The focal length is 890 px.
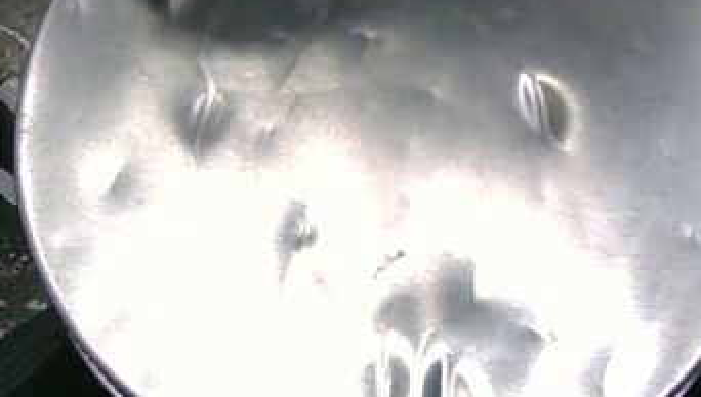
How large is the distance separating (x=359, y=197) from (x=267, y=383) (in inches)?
0.81

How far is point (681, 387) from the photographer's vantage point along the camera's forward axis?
8.4cm

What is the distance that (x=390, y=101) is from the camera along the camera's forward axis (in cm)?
9.4

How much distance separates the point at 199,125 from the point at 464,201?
2.9 cm

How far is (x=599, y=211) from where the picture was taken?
90 mm

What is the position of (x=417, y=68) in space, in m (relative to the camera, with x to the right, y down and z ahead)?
(0.007, -0.014, 0.095)

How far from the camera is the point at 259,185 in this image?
0.298 feet

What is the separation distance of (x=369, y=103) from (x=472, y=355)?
2.8cm

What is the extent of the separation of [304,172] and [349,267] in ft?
0.04

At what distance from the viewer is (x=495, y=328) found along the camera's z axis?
85 mm

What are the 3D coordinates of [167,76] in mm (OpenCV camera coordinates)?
(-19, -13, 95)

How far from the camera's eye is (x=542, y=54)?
96 millimetres

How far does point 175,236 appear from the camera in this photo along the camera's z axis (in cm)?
8.9

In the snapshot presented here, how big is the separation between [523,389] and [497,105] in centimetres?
3.0

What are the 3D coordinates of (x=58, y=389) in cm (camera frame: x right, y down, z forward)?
(-3.1, 2.1, 9.6)

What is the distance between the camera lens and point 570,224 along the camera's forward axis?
8.9cm

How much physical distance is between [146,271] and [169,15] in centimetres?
2.9

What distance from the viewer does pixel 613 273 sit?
0.09 m
